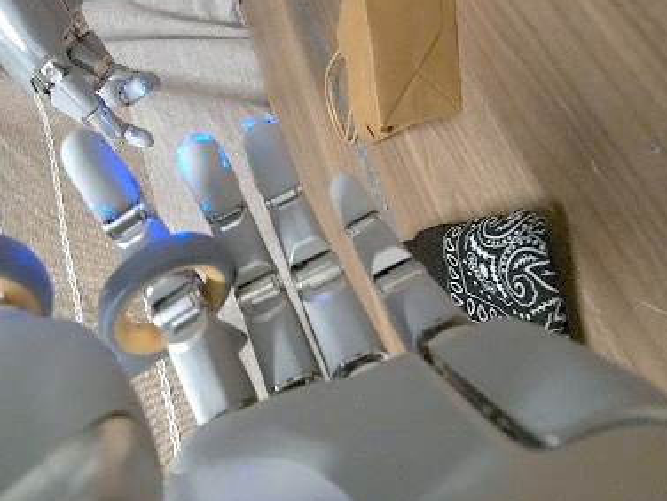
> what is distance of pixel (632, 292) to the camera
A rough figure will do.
22 cm
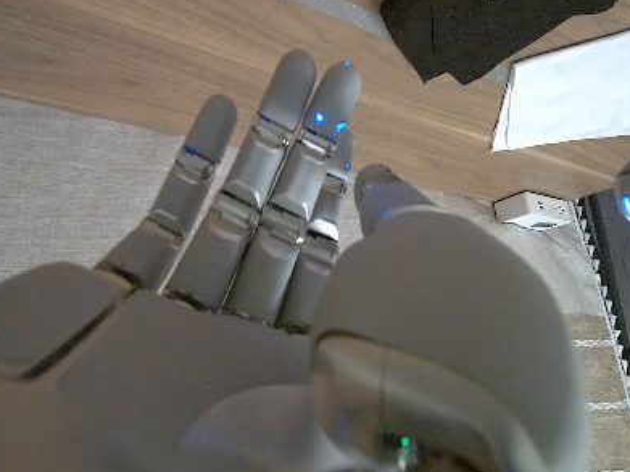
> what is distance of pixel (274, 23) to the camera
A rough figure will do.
33 cm
